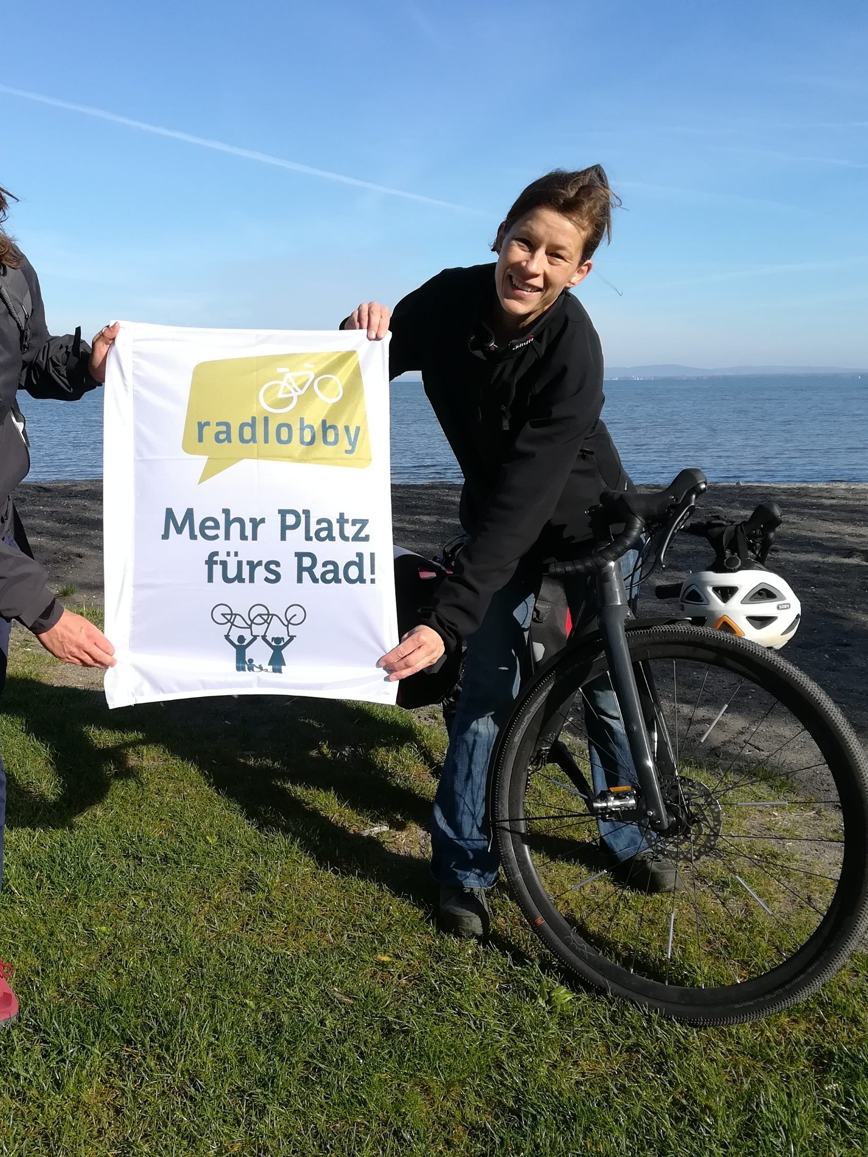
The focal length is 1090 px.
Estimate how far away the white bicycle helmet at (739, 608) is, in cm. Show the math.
Edges: (682, 580), (799, 621)
Real span ≈ 40.1 cm
Span in pixels = √((799 - 682)² + (621 - 580)²) = 124 px
Distance = focal length · real span / span in pixels = 1090 · 40.1 / 124 = 352.5 cm
